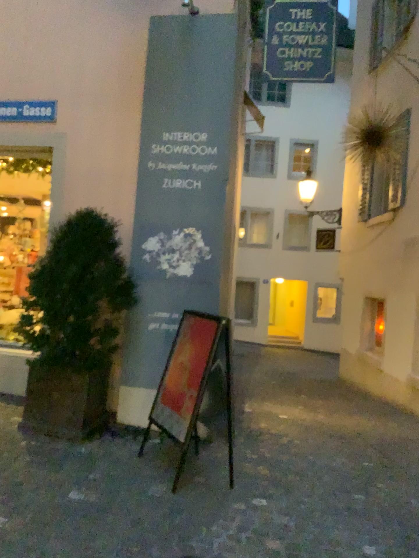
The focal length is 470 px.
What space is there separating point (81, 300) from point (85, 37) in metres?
2.64

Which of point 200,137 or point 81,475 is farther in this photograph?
point 200,137

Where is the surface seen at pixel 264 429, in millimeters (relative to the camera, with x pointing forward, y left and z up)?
(4574, -543, -1537)

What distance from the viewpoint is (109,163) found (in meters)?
4.43

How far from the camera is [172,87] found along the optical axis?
4262 mm

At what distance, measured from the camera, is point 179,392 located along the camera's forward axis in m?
3.23

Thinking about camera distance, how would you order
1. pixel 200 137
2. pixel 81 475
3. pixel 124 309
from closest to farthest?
pixel 81 475 → pixel 124 309 → pixel 200 137

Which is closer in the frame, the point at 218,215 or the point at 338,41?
the point at 218,215

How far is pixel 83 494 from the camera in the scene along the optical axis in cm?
272

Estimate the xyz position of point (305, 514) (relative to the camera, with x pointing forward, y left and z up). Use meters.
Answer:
(2.76, -0.57, -1.43)

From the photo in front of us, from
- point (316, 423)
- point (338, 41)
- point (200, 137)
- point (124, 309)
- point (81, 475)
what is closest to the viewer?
point (81, 475)

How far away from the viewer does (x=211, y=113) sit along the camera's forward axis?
4211 mm

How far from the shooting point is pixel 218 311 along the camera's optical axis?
4086 millimetres

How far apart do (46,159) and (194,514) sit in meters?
3.48

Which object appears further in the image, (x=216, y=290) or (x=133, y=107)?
(x=133, y=107)

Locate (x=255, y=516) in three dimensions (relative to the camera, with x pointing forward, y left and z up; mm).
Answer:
(2613, -261, -1367)

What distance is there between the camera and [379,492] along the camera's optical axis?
10.7ft

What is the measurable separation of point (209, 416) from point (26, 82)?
3.56 m

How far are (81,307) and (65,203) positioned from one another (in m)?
1.33

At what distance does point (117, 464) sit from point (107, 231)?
1757 millimetres

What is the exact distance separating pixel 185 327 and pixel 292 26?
3.15 metres

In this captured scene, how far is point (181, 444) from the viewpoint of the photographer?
3.10 metres

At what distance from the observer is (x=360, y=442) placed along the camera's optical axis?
4539mm
